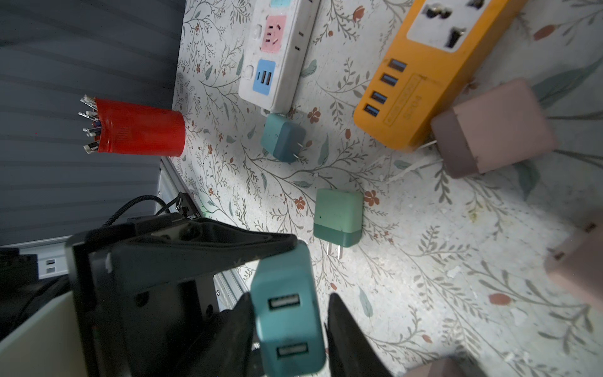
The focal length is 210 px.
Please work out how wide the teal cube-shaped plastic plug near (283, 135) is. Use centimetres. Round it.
5 cm.
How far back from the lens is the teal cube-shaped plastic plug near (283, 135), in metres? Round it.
0.23 m.
